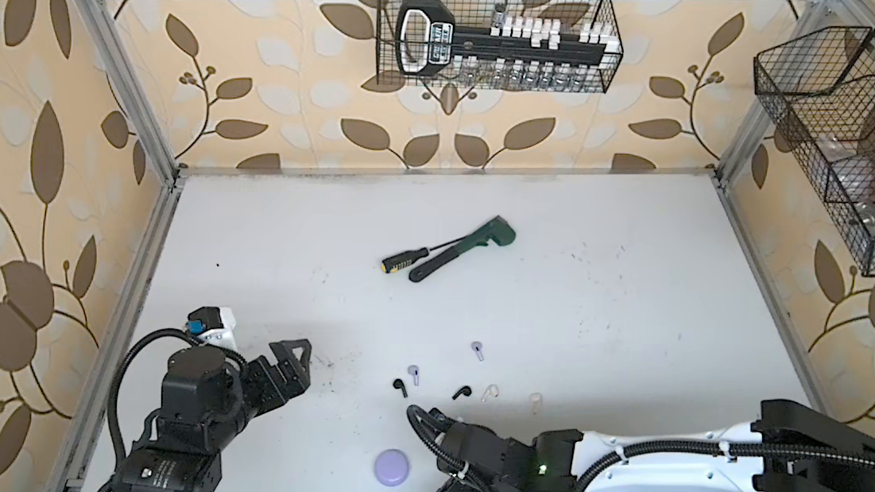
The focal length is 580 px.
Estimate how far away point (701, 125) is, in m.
1.17
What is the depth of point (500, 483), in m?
0.62
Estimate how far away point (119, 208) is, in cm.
107.0
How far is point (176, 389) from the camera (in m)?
0.56
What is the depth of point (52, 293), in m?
0.89
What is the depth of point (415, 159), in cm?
123.8
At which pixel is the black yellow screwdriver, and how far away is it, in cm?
(389, 265), 105.1 cm
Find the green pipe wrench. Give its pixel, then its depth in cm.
(498, 231), 110.9 cm
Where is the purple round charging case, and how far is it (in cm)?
(392, 466), 84.0 cm
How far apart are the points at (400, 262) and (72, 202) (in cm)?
54.3
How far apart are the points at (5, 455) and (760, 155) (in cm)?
138.4
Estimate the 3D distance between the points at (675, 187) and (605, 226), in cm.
21.3
